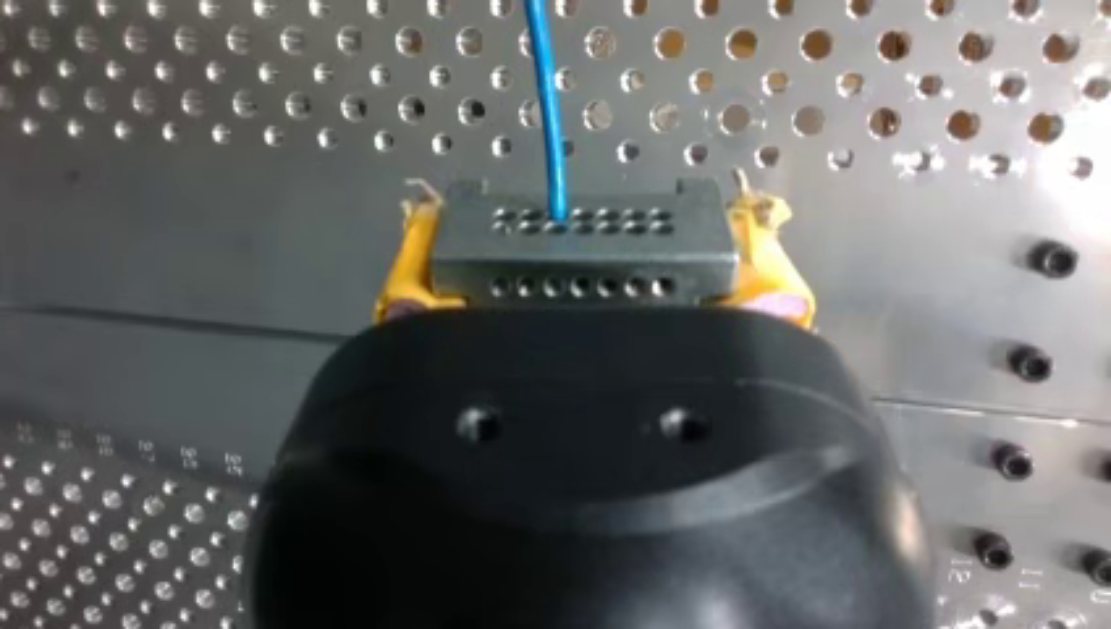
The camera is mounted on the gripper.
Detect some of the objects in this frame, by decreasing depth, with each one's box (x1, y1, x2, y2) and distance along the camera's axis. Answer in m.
black bolt: [975, 532, 1014, 571]; 0.240 m
black bolt: [993, 443, 1035, 482]; 0.232 m
black bolt: [1085, 550, 1111, 587]; 0.232 m
black bolt: [1009, 346, 1053, 383]; 0.224 m
black bolt: [1027, 241, 1080, 278]; 0.213 m

